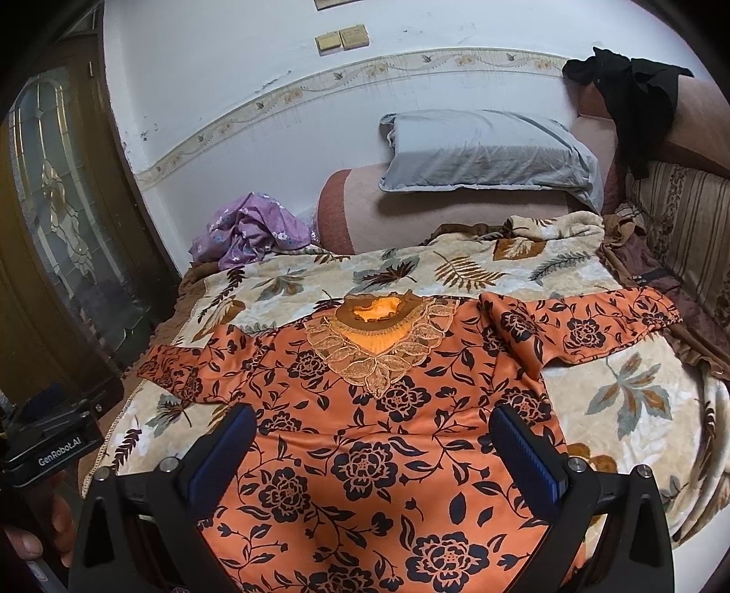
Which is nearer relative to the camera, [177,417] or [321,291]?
[177,417]

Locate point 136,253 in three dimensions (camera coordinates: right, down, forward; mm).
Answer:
(-1049, -304, 905)

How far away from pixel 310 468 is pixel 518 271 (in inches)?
21.37

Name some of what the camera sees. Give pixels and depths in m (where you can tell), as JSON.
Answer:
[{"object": "crumpled purple floral cloth", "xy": [255, 228], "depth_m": 0.726}, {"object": "leaf-patterned blanket", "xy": [629, 402]}, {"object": "dark garment", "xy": [638, 101]}, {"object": "lace collar", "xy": [378, 347]}, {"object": "grey pillow", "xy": [487, 154], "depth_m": 0.532}]

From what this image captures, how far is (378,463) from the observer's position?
0.290 m

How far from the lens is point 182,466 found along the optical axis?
6.4 centimetres

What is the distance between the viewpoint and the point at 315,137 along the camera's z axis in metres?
0.828

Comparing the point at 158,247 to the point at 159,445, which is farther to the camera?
the point at 158,247

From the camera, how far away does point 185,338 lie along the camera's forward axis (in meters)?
0.636

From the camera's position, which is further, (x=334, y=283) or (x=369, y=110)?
(x=369, y=110)

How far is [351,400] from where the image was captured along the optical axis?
391 mm

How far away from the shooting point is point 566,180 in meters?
0.516

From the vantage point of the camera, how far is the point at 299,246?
0.771 m

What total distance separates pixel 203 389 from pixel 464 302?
493 millimetres

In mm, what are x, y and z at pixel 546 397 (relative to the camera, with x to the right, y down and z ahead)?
(228, 99, 301)

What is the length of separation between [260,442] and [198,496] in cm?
32.2

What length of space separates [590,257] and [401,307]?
0.474 metres

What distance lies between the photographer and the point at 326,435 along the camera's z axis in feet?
1.083
